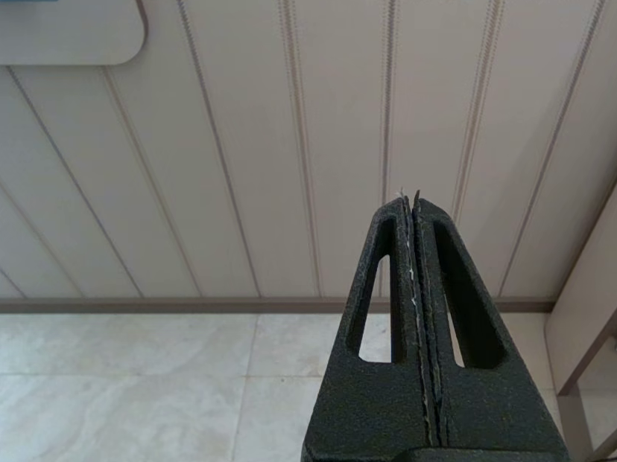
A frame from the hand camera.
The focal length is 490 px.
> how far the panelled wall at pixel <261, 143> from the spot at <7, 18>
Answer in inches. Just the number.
12.4
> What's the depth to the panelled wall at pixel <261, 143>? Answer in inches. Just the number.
27.7
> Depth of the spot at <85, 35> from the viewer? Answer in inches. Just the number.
23.4
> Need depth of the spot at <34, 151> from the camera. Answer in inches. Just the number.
29.4
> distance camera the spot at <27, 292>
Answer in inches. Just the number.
40.0
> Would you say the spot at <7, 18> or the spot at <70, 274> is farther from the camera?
spot at <70, 274>
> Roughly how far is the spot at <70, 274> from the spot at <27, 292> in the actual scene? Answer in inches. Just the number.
4.8
